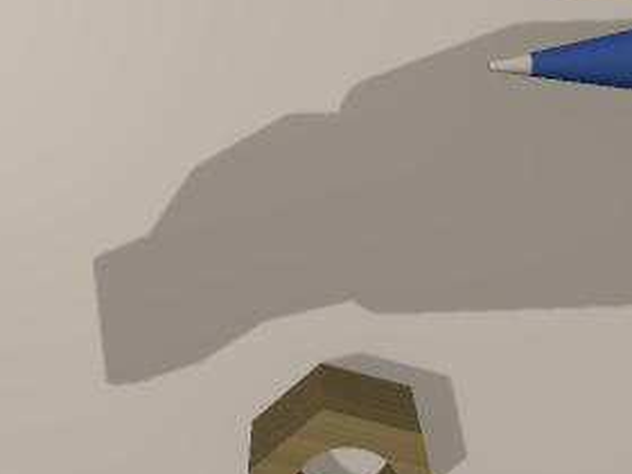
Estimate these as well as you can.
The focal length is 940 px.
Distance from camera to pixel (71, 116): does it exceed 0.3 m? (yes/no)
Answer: No
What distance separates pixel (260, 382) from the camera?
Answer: Maybe 15.0 cm.
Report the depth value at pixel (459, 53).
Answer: About 13.2 cm from the camera.
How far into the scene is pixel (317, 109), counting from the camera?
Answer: Roughly 13.4 cm.
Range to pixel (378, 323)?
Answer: About 14.7 cm from the camera.
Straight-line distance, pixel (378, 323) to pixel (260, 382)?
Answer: About 2.1 cm.
